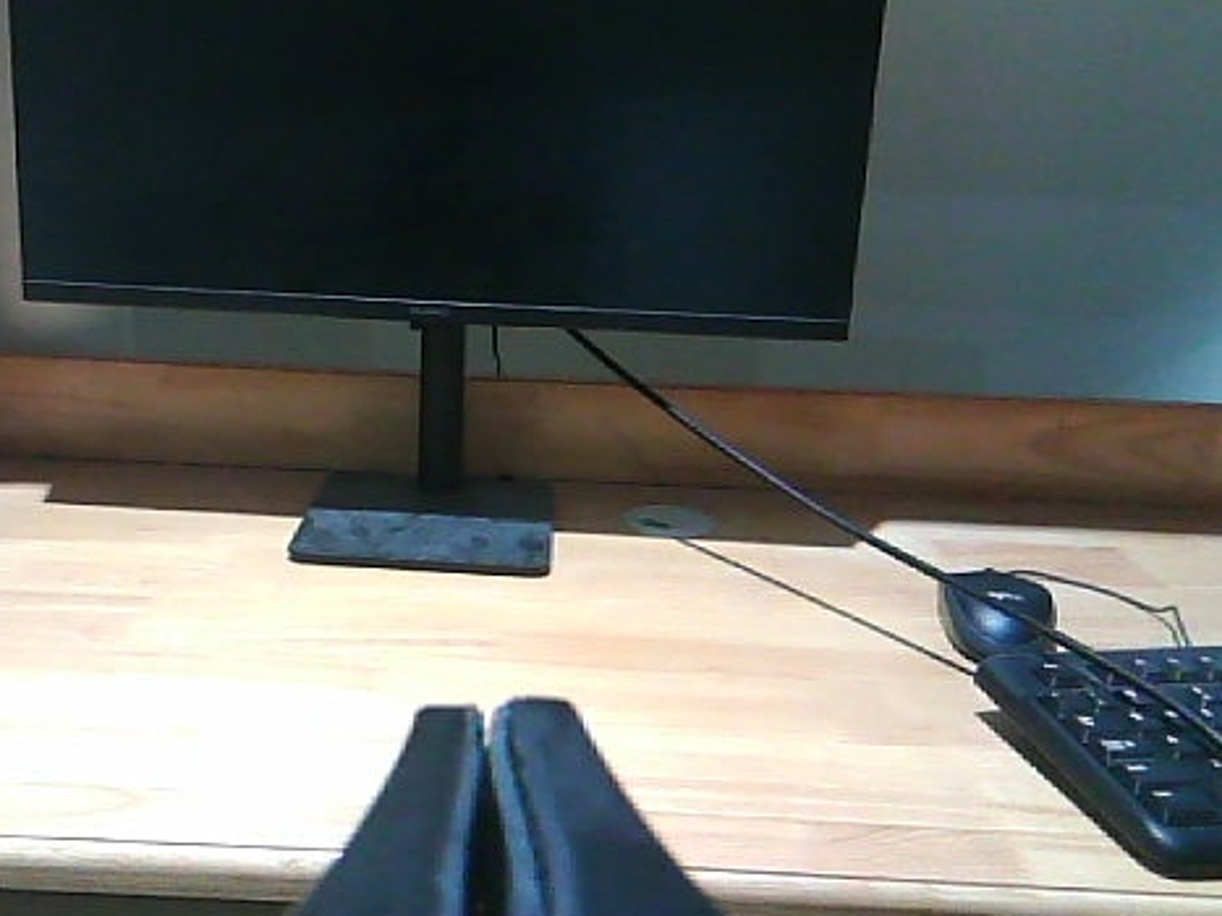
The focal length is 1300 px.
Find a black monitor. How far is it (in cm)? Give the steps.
Location: (443, 108)
Edge pixels: (22, 231), (859, 231)
Size in the image = 859 - 22 = 837 px
Real size ~ 54.0 cm
Distance = focal length * real size / size in the image = 1300 * 54.0 / 837 = 83.9 cm
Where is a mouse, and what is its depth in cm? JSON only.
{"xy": [995, 621], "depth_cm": 75.1}
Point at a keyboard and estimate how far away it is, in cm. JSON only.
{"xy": [1186, 736], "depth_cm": 61.4}
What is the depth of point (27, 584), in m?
0.80
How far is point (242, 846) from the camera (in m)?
0.55
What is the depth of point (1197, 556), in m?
0.94
